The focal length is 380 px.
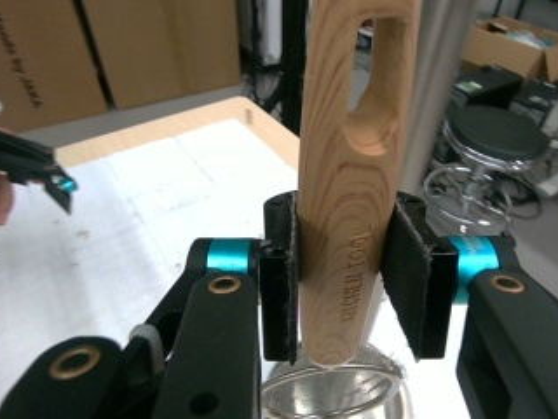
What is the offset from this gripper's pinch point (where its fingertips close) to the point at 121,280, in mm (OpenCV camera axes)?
(-216, 84, 383)

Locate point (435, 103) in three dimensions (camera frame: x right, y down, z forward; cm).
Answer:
(6.3, -4.3, 14.9)

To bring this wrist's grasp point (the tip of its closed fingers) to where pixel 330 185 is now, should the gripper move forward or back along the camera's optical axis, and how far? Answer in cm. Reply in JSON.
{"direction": "back", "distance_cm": 2.9}

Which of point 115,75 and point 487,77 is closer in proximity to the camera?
point 487,77

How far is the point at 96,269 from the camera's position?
508mm

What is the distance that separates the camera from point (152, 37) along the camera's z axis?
6.368 ft

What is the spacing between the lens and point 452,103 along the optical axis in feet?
5.14

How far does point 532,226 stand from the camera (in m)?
1.45

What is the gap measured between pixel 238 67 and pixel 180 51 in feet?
1.18

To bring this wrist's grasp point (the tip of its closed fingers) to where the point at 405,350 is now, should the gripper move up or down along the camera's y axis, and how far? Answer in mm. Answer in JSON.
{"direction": "down", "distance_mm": 151}

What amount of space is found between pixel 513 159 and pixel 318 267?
1.22 metres

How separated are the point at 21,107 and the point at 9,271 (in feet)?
5.56

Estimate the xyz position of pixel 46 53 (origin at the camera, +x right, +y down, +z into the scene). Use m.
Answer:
(-1.056, -0.711, 1.779)

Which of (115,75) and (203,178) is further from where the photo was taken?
(115,75)

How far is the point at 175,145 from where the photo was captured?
71.9 cm

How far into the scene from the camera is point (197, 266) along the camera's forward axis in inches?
3.16

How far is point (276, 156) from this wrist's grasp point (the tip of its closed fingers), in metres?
0.59

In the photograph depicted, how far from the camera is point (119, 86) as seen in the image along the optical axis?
2.00 meters

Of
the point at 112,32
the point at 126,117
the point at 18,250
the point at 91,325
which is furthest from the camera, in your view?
the point at 126,117

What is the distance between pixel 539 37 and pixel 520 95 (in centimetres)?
107.0

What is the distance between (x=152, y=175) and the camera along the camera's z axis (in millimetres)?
655

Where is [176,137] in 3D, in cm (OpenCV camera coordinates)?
(-19.5, -13.9, 74.1)

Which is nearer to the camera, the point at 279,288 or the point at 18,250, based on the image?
the point at 279,288

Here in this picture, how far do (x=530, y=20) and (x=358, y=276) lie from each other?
11.172 feet

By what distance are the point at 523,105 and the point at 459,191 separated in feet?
1.54

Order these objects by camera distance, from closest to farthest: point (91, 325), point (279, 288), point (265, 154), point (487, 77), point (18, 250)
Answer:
point (279, 288)
point (91, 325)
point (18, 250)
point (265, 154)
point (487, 77)

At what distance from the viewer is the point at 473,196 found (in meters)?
1.40
